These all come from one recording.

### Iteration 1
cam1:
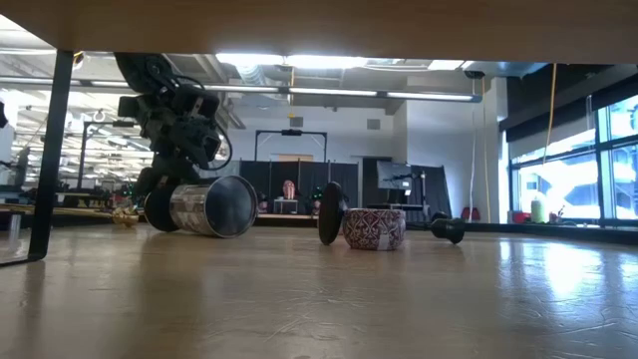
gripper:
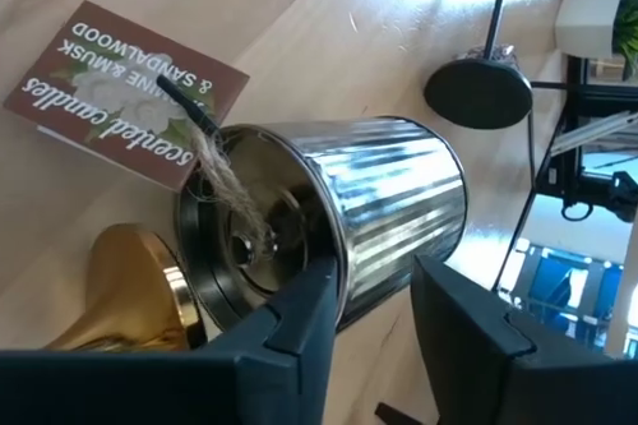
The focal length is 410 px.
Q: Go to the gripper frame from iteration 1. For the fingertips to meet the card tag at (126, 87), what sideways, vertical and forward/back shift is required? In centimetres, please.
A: Left 6.6 centimeters, up 4.6 centimeters and forward 1.7 centimeters.

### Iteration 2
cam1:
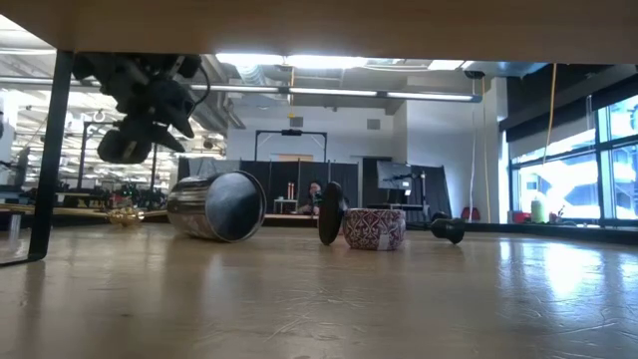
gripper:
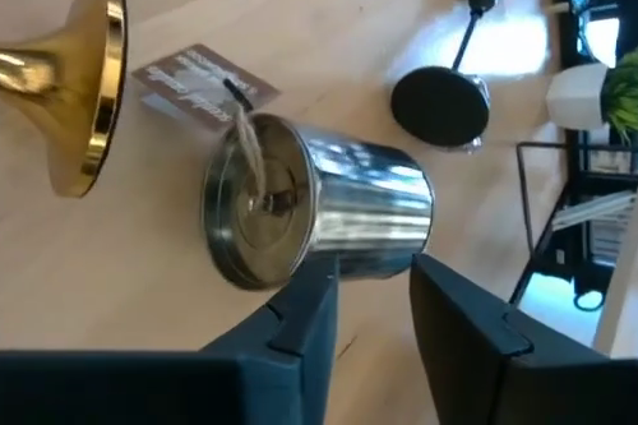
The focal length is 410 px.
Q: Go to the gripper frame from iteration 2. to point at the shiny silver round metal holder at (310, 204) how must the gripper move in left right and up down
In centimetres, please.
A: Left 1.9 centimeters and up 0.1 centimeters.
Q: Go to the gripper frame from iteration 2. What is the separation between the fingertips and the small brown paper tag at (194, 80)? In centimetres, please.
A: 13.4 centimeters.
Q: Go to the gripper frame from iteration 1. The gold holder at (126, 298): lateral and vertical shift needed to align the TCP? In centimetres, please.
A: Left 6.1 centimeters and down 0.1 centimeters.
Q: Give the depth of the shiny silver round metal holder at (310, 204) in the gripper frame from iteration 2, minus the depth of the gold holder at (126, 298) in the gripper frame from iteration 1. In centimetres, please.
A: 5.4 centimeters.
